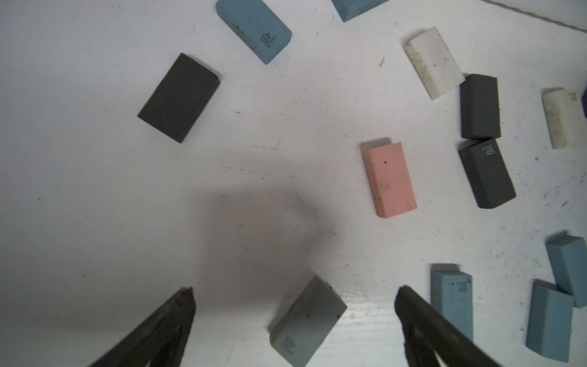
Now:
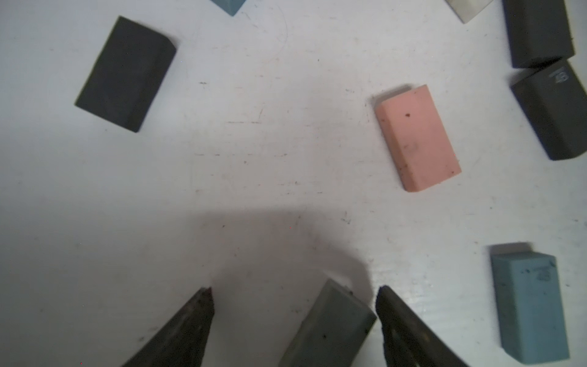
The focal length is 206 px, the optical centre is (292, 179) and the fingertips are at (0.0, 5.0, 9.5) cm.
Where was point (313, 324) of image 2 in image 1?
[300, 306]
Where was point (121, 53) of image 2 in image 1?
[179, 82]
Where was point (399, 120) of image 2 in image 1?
[379, 165]
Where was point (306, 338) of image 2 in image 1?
[294, 316]
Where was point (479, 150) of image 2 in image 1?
[432, 193]
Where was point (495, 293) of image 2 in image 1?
[431, 298]
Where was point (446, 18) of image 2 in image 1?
[420, 93]
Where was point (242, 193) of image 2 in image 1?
[257, 202]
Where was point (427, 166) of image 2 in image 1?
[394, 201]
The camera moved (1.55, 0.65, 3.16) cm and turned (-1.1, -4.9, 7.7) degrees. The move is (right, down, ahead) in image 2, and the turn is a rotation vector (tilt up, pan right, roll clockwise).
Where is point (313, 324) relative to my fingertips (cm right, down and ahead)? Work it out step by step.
Same point in image 1: (300, 306)
Lens distortion: small, but non-square pixels can throw off triangulation
Depth ≈ 9.0 cm
Right of the camera ≈ 0.9 cm
Down from the camera ≈ 5.9 cm
From the fingertips = (right, down, depth) − fingertips = (0.9, 5.9, 9.0) − (0.0, 5.0, 9.5) = (0.9, 0.9, -0.5) cm
Between the fingers? yes
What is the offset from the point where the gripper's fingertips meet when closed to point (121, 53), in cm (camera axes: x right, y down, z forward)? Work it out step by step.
Same point in image 1: (179, 82)
Lens distortion: small
Without the rotation = (179, 82) rotated by (1.1, 4.9, -7.7) degrees = (189, 96)
Shift in x = 189 − 121 = 68 px
Pixels from centre = 189 − 292 = -103 px
Depth = (focal length × move right − pixels from centre × move ahead) / shift = (206 × 1.55 − (-103) × 3.16) / 68 = (319.3 − (-325.48)) / 68 = 644.78 / 68 = 9.5 cm
Right of the camera ≈ -7.9 cm
Down from the camera ≈ -5.5 cm
From the fingertips = (right, down, depth) − fingertips = (-7.9, -5.5, 9.5) − (0.0, 5.0, 9.5) = (-7.9, -10.5, 0.0) cm
Between the fingers? no
